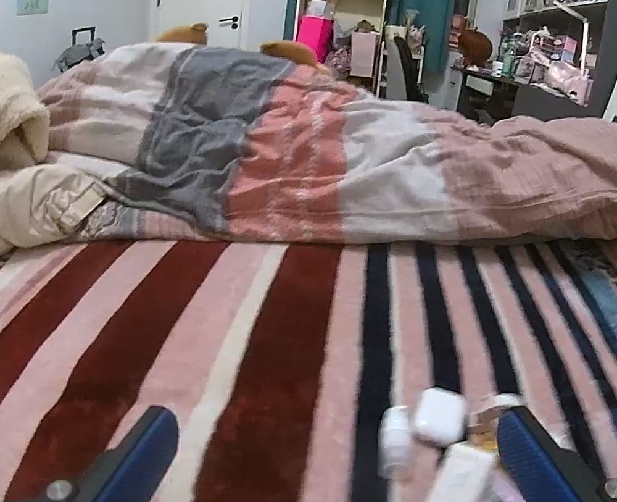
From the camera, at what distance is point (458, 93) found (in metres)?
2.392

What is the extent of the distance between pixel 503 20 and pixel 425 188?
108.20 inches

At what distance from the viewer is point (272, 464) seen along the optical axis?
0.790ft

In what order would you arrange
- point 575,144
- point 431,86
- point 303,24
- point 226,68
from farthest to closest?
1. point 431,86
2. point 303,24
3. point 226,68
4. point 575,144

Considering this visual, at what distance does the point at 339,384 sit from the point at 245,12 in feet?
10.230

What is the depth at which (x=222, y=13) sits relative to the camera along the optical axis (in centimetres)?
261.9

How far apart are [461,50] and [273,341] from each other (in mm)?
2426

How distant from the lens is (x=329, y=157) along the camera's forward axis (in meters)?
0.532

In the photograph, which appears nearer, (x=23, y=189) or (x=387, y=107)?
(x=23, y=189)

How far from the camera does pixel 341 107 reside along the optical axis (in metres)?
0.618

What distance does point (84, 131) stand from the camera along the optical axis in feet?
1.717

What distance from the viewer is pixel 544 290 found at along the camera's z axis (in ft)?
1.563

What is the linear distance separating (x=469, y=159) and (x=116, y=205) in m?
0.524

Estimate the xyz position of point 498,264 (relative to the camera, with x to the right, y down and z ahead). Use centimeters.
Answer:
(29.0, 1.5, 53.0)

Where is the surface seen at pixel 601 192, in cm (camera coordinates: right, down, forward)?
(45.6, -11.0, 46.1)

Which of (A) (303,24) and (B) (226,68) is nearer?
(B) (226,68)

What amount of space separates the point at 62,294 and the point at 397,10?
280.2 cm

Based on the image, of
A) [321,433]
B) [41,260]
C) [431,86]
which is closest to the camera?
[321,433]

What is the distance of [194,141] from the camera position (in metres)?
0.553

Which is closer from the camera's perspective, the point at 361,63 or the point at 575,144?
the point at 575,144

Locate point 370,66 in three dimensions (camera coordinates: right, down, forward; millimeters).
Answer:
(390, -1252, 2322)

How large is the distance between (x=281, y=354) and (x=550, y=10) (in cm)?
225.3

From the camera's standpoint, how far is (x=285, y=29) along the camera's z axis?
2.556 meters
